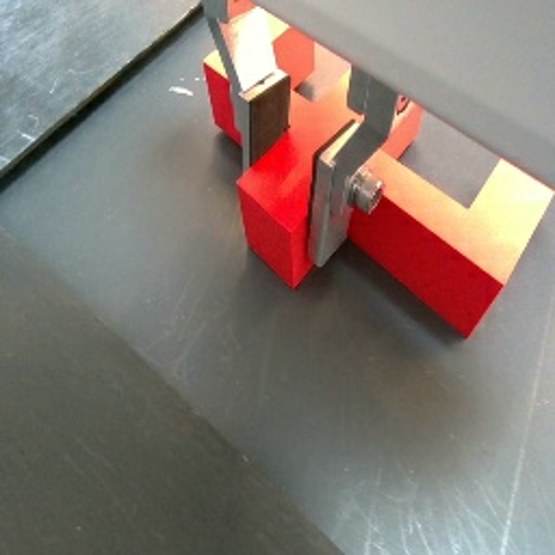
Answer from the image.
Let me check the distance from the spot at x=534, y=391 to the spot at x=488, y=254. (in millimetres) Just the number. 44
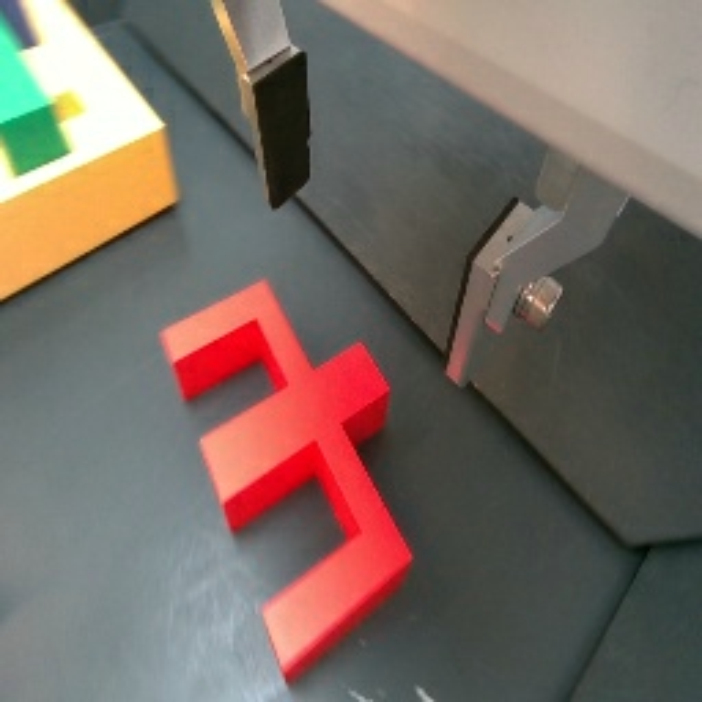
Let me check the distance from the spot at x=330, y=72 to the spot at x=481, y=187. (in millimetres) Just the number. 146
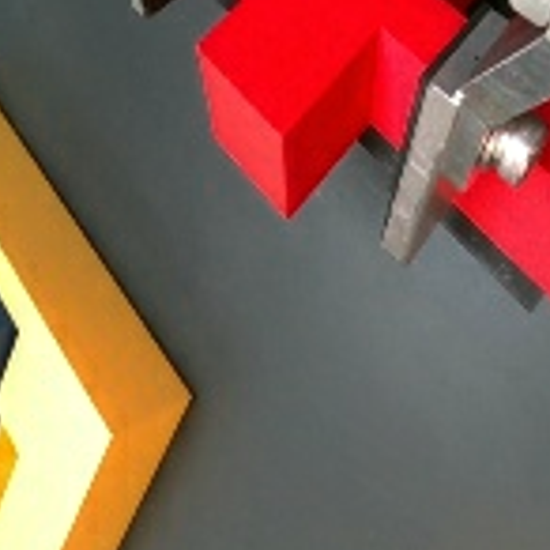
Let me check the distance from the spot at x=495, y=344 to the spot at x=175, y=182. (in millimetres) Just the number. 144
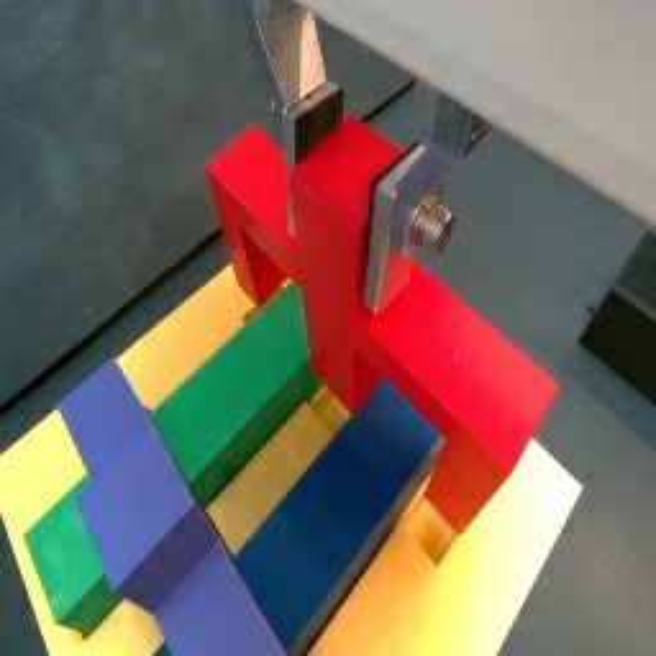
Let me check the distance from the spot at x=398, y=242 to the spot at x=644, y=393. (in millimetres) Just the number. 286
